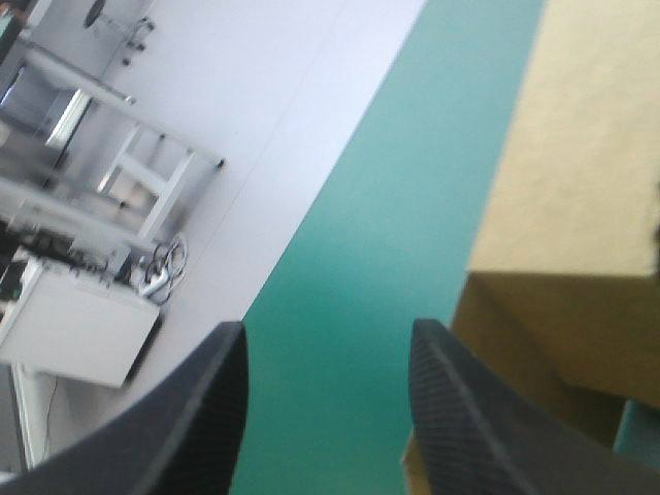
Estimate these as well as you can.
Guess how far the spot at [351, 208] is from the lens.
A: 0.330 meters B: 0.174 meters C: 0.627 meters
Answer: C
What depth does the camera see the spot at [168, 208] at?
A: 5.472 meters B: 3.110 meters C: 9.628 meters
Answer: B
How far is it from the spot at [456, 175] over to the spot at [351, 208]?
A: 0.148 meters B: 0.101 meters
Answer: A
